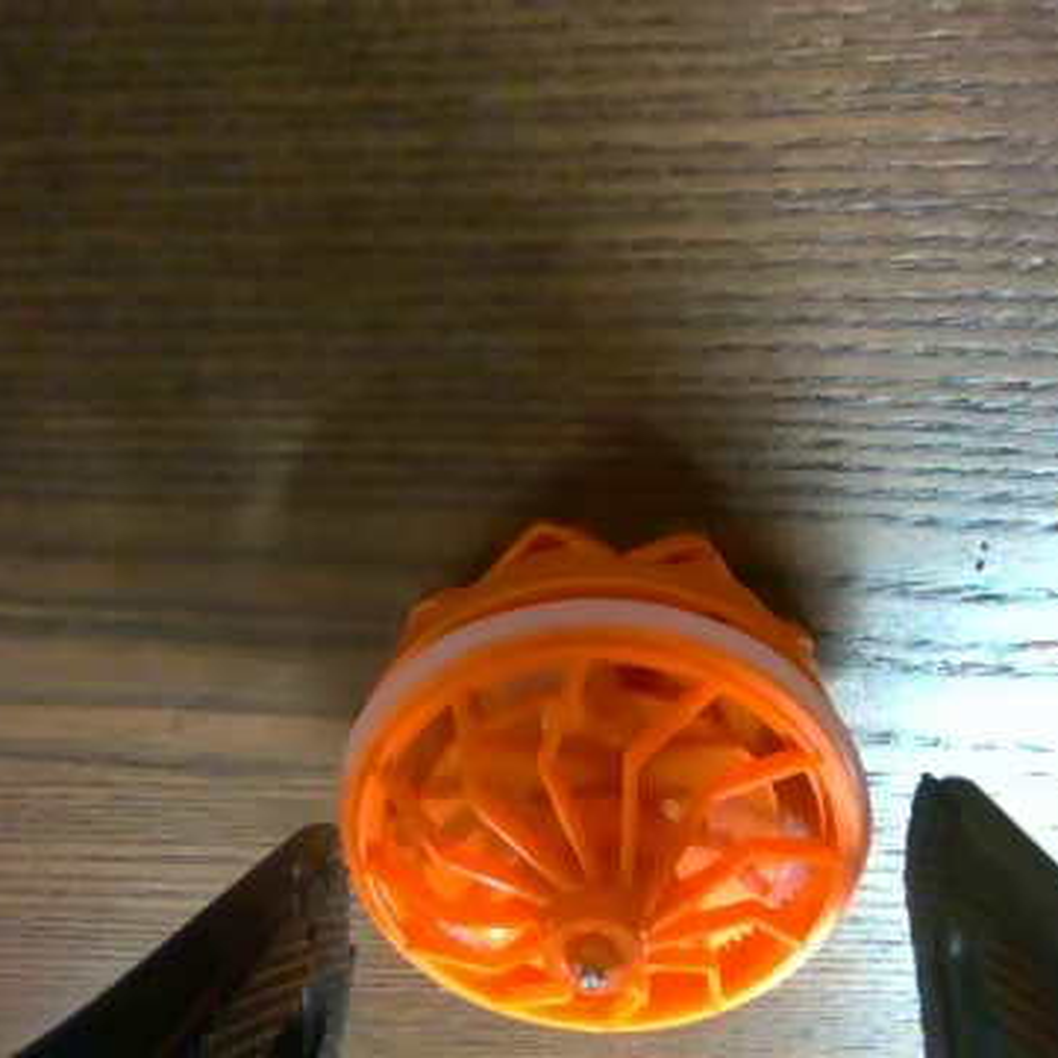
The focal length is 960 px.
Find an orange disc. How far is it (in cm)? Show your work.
Location: (606, 809)
Endpoints: (348, 778), (862, 778)
Size in pixels = 862 - 348 = 514 px
Physical size ≈ 4.8 cm
Distance from the camera = focal length × physical size / size in pixels = 960 × 4.8 / 514 = 9.0 cm
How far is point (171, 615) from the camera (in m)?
0.111
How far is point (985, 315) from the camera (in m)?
0.094
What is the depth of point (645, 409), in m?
0.099
